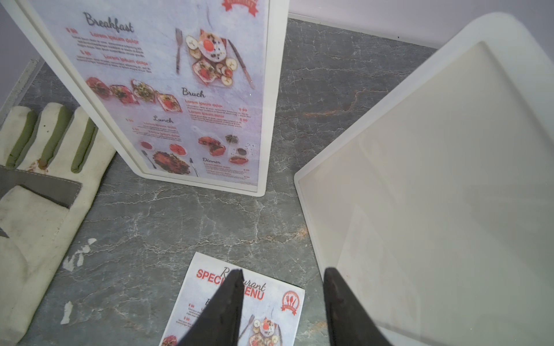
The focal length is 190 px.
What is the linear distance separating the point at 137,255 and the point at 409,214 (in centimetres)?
28.5

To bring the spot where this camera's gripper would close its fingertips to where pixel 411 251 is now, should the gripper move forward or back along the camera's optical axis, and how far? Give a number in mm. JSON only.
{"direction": "forward", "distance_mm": 43}

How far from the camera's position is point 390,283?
0.157 meters

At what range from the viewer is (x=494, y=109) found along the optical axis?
0.092 metres

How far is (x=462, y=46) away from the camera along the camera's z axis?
0.099 m

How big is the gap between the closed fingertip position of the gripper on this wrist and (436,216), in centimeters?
10.4

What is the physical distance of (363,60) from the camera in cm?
36.0

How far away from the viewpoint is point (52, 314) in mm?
207

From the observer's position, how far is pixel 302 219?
263 millimetres

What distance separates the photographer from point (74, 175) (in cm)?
24.4

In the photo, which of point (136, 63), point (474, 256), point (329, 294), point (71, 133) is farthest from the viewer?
point (71, 133)

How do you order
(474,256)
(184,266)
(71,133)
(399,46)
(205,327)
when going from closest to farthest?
(205,327)
(474,256)
(184,266)
(71,133)
(399,46)

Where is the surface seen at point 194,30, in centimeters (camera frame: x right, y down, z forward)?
(-5.0, -7.7, 11.4)

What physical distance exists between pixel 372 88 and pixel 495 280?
311 millimetres

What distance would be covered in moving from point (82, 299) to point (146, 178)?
0.450 ft

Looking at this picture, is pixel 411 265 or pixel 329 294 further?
pixel 411 265

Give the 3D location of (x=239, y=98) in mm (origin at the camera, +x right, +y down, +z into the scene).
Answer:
(-30, -51, 147)

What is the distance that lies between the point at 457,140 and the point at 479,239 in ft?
0.167

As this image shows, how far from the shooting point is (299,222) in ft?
0.858

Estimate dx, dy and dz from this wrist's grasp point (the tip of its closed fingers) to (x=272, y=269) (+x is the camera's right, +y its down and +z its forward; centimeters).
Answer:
(-0.8, 6.5, 14.6)

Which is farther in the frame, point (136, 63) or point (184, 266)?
point (184, 266)

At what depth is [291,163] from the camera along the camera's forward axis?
28.5 cm

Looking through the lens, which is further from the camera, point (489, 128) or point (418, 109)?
point (418, 109)

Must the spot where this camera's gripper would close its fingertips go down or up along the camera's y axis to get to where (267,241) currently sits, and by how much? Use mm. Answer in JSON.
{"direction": "down", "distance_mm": 35}

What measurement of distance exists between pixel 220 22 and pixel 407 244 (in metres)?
0.182

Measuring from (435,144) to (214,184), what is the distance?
224 millimetres

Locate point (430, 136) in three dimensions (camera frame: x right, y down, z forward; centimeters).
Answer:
(9.2, -1.9, 11.8)
